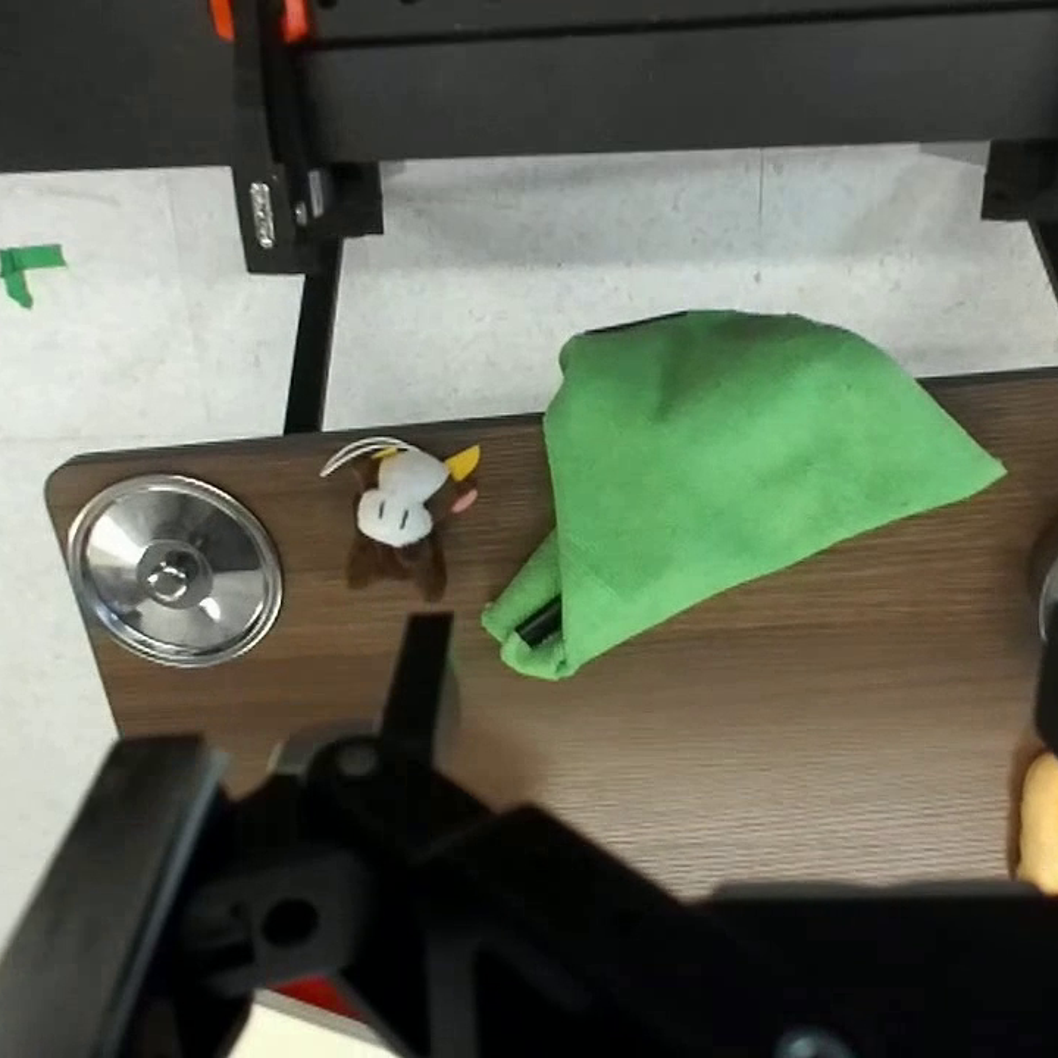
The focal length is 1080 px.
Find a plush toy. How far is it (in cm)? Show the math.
Pixel: (418, 487)
Endpoints: (390, 578), (403, 441)
Apparent size = √((403 - 390)² + (578 - 441)²) = 138 px
True size ≈ 6.0 cm
Depth = focal length × true size / apparent size = 1080 × 6.0 / 138 = 47.0 cm
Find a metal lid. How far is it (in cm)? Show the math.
Pixel: (177, 570)
Endpoints: (96, 495), (253, 643)
Apparent size = √((253 - 96)² + (643 - 495)²) = 216 px
True size ≈ 9.8 cm
Depth = focal length × true size / apparent size = 1080 × 9.8 / 216 = 49.0 cm
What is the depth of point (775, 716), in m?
0.51
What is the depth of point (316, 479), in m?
0.48
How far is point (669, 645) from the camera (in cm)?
49.4
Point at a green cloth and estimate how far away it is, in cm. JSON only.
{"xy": [751, 443], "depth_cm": 42.8}
